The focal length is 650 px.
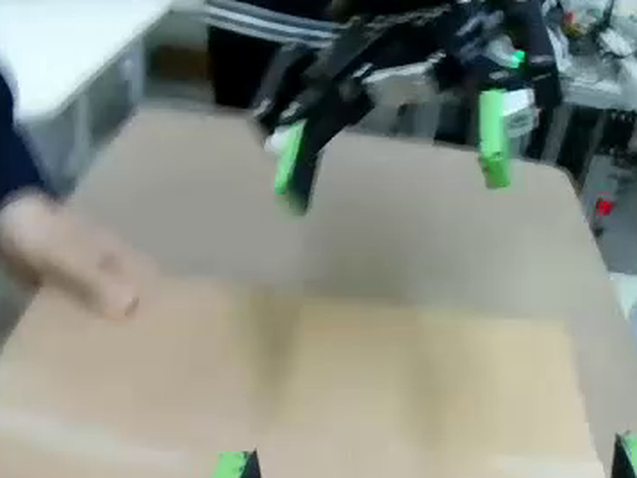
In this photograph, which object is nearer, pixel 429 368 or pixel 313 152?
pixel 313 152

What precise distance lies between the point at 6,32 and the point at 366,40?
1.038 m

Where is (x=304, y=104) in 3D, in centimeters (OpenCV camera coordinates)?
(-0.8, -6.6, 31.3)

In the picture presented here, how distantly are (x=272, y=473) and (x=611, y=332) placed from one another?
1.311 feet

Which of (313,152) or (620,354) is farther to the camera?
(620,354)

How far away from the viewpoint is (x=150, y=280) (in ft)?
1.388

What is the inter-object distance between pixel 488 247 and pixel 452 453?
1.229 ft

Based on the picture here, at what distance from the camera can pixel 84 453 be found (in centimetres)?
30.5

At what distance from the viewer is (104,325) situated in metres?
0.384

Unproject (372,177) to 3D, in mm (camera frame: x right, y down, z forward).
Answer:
(62, -73, 759)

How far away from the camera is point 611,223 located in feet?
7.684

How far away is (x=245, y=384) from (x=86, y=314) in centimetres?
11.6

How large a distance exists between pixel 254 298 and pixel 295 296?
0.088 ft

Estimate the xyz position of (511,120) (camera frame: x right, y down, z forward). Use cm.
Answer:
(8.2, -5.1, 26.6)

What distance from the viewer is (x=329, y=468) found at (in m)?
0.314

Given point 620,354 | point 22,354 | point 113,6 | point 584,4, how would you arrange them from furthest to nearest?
point 584,4, point 113,6, point 620,354, point 22,354

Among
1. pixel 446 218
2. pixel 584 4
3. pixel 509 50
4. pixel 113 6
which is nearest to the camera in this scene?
pixel 509 50

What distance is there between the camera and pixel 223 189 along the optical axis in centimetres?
70.7

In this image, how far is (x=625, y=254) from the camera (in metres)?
2.170

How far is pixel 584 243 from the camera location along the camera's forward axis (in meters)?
0.691

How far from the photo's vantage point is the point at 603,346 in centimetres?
55.2

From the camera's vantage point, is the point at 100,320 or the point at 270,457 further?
the point at 100,320

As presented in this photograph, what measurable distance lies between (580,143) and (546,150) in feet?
0.358
